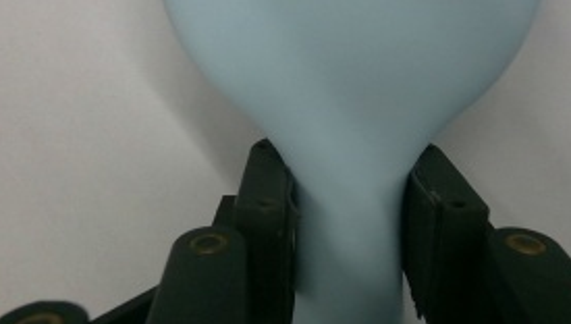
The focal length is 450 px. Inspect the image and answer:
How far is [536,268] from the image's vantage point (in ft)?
0.197

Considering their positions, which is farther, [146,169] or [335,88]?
[146,169]

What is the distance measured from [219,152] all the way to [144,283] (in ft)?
0.120

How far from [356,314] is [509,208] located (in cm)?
5.3

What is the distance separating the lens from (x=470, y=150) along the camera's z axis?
4.31 inches

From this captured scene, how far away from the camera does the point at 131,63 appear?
11.3cm

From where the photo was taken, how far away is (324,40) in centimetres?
6.6

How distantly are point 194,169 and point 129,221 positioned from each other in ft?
0.066

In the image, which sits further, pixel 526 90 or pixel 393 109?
pixel 526 90

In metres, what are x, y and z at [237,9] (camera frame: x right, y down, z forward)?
(-0.007, -0.023, 0.066)

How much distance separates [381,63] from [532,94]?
63mm

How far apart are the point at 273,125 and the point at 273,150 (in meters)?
0.016

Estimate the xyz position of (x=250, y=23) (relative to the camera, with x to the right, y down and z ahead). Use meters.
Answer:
(-0.005, -0.021, 0.066)

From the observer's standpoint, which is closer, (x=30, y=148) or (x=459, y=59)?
(x=459, y=59)

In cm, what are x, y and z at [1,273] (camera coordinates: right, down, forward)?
(-6.9, 2.7, 11.4)

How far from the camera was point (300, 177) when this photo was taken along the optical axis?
0.078 meters

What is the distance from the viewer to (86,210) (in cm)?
11.3

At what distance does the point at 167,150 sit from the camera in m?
0.112

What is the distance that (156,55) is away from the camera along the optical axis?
0.112m

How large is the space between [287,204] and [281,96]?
0.057 ft

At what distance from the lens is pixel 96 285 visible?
0.113 metres
